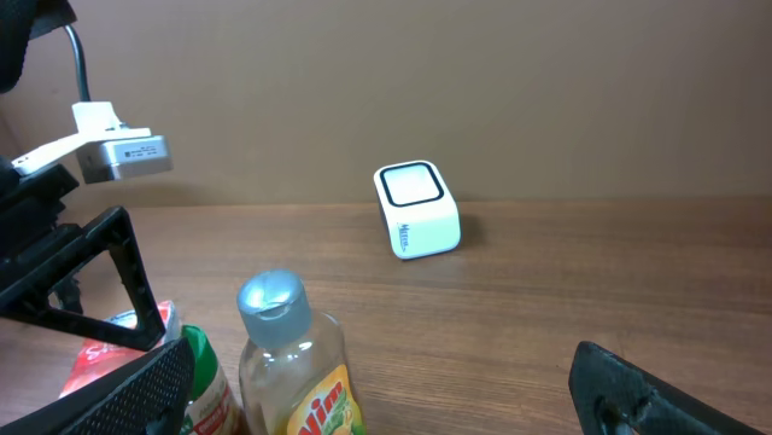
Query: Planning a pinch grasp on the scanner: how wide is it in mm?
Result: 92 mm
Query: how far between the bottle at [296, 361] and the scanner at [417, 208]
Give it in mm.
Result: 325 mm
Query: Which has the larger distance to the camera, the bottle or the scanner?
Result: the scanner
